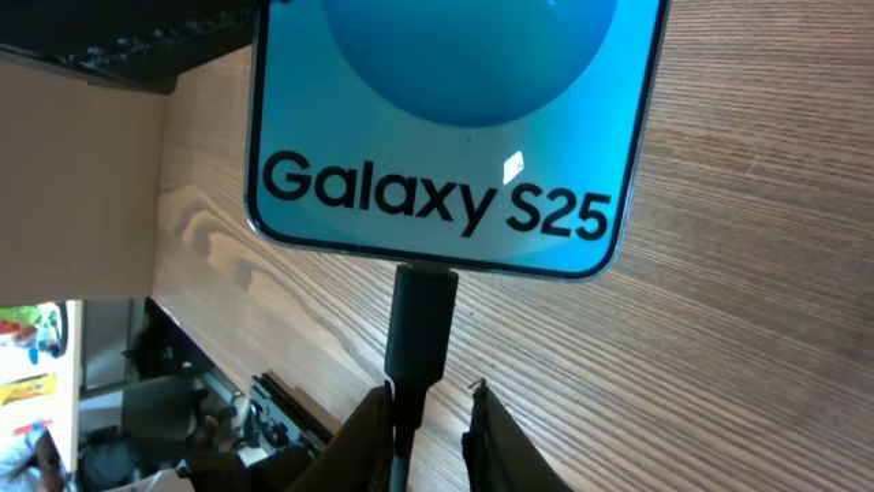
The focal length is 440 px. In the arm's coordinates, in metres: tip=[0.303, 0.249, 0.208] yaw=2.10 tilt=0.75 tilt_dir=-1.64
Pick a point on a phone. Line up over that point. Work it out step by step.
Phone: at (447, 114)
Where the gripper would land: (431, 407)
Offset right in the image ~ 0.012 m
Offset up in the image ~ 0.058 m
Image right, in the arm's axes = (cos(yaw), sin(yaw)) = (cos(2.10), sin(2.10)) = (-0.505, 0.863)
Image up, in the arm's axes = (-sin(yaw), cos(yaw)) = (-0.863, -0.505)
Move = offset right * image right + offset up * image up = 0.012 * (-0.505, 0.863) + 0.058 * (-0.863, -0.505) = (-0.056, -0.019) m
Goal = tip + move = (0.303, 0.249) + (-0.056, -0.019) = (0.247, 0.230) m
Distance to move = sqrt((-0.056)**2 + (-0.019)**2) = 0.059 m
Already lined up (within 0.02 m)? 0.059 >= 0.02, so no
